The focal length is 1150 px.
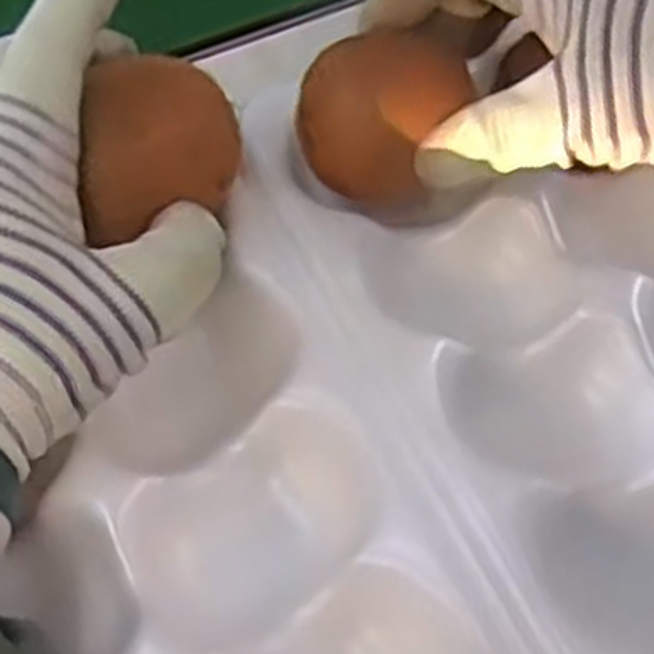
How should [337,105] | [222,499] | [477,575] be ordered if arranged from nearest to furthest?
1. [477,575]
2. [222,499]
3. [337,105]

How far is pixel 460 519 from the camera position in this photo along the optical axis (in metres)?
0.287

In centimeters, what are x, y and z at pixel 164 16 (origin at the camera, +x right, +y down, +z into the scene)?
(-6.6, -12.6, 47.3)

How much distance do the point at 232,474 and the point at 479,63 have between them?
181mm

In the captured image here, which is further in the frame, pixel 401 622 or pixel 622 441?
pixel 622 441

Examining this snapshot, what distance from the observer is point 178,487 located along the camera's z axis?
305 mm

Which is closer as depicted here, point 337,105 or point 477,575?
point 477,575

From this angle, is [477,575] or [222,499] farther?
[222,499]

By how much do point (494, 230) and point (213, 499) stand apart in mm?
128

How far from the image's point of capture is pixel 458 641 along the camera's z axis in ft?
0.897

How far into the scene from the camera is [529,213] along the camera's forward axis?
36.9cm

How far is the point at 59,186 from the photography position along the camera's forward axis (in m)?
0.295

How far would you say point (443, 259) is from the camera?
361 millimetres

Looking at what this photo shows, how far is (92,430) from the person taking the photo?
319 millimetres

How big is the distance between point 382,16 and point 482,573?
0.177 meters

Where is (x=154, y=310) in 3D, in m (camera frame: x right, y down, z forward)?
(-0.044, -0.004, 0.294)

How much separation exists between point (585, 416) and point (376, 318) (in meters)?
0.066

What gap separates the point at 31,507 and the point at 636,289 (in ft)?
0.614

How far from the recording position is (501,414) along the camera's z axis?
12.96 inches

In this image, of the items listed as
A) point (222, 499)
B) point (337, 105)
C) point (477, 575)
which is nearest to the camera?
point (477, 575)

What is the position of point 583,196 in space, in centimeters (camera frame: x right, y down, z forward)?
(8.5, -4.3, 38.4)

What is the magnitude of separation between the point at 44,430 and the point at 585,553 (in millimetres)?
141

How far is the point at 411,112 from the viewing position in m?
0.347
